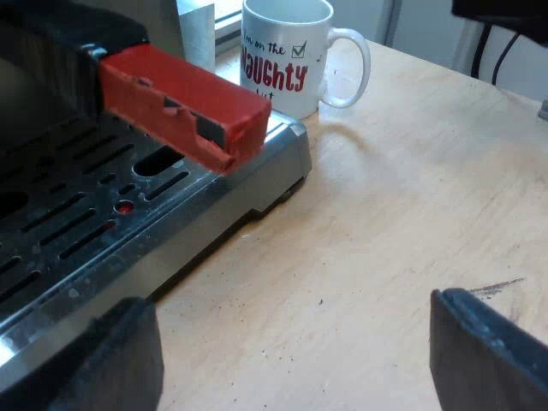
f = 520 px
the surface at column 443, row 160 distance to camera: 47.8 cm.
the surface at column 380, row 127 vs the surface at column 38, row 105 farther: The surface at column 380, row 127.
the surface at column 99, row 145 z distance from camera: 35.3 cm.
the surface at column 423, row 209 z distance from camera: 42.2 cm.
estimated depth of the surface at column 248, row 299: 33.6 cm.
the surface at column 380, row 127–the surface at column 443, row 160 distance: 7.1 cm.
